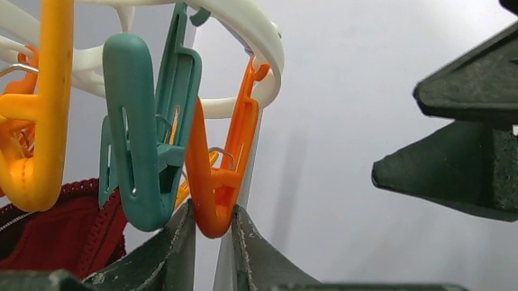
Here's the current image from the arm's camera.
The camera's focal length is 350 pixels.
> With view-space z negative in front of the camera, would the orange clip located at (215, 186) or the teal clip located at (141, 125) have a z of greater magnitude? Answer the teal clip located at (141, 125) or the orange clip located at (215, 186).
the orange clip
> If the camera pans steadily, which direction, left or right, makes the teal clip located at (141, 125) drop out of view soonest?
right
> Suppose a person claims the orange clip located at (215, 186) is farther from the lens than the teal clip located at (141, 125). Is that person right or wrong?
right
> To crop the teal clip located at (141, 125) out of the photo while keeping the orange clip located at (215, 186), which edge should you trim from: bottom or top?
top
